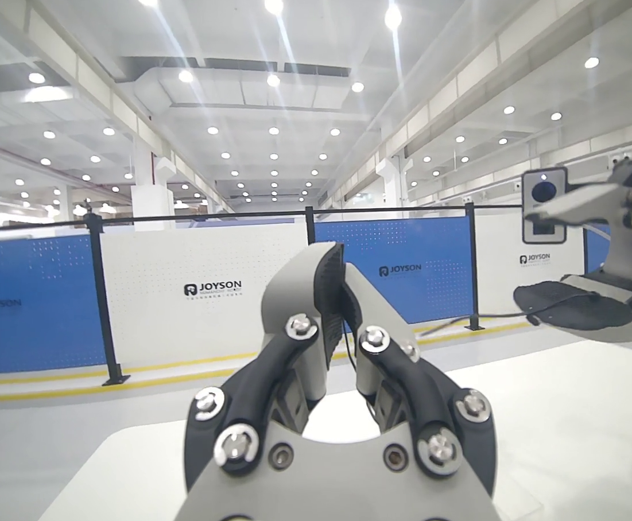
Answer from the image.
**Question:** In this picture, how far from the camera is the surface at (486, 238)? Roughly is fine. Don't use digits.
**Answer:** two hundred thirty-eight centimetres

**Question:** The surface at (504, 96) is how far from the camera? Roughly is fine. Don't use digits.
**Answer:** four hundred forty-nine centimetres

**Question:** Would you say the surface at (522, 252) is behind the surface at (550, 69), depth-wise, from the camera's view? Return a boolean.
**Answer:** false

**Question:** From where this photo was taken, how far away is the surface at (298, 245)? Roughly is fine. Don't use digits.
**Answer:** two hundred thirteen centimetres

